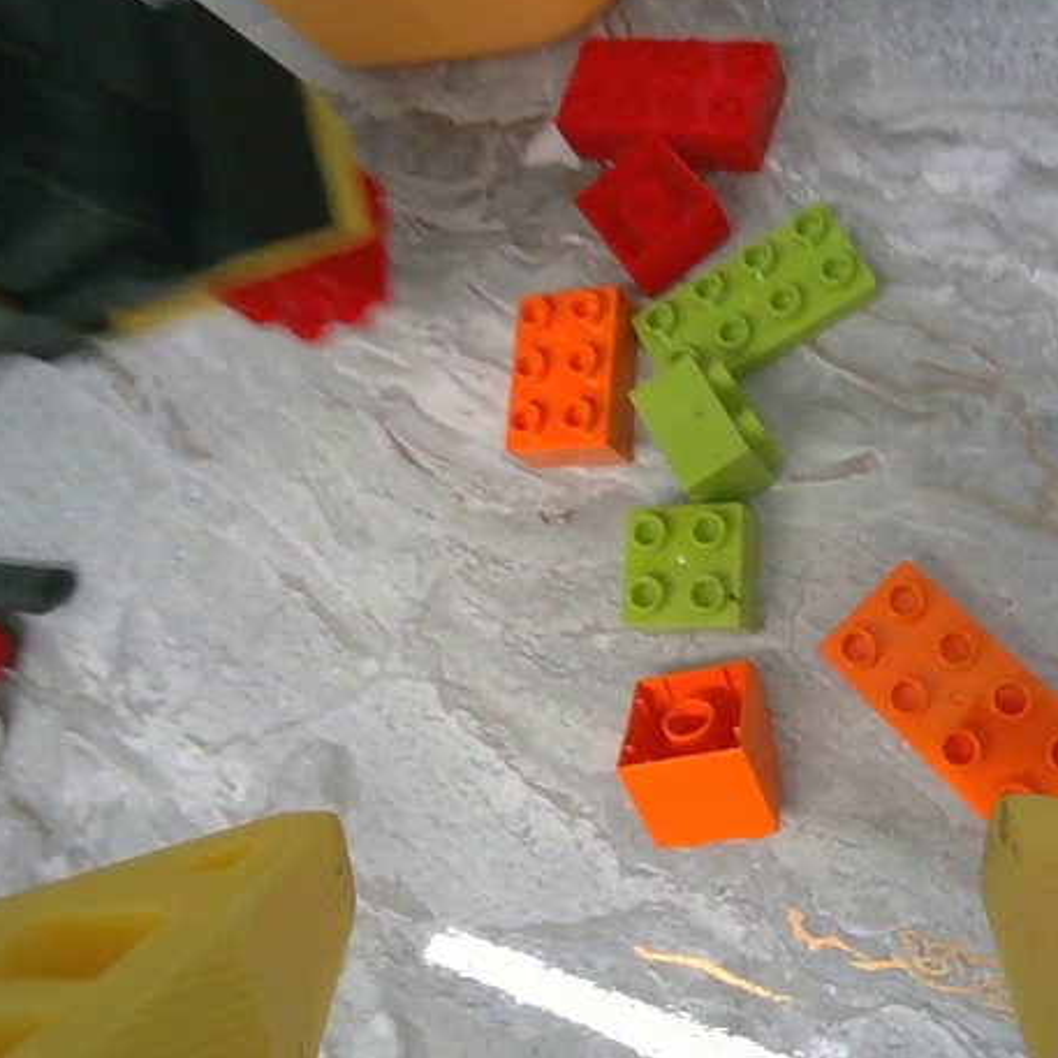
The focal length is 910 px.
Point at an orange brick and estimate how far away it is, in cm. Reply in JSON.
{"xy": [927, 667], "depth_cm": 21.3}
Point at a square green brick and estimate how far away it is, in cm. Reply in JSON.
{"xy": [707, 429], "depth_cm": 22.2}
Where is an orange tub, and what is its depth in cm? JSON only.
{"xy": [366, 5], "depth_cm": 28.6}
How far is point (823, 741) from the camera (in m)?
0.226
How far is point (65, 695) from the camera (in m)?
0.317
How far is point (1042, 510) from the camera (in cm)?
22.1
